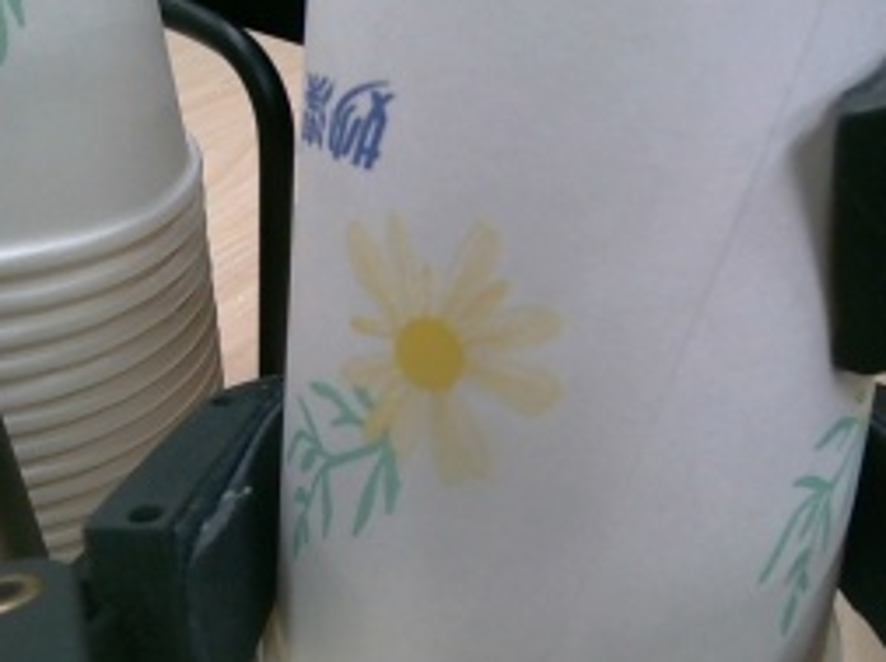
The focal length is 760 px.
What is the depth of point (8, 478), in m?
0.106
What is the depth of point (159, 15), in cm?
11.4
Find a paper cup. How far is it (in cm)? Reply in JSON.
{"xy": [576, 418], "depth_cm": 5.2}
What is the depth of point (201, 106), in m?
0.434
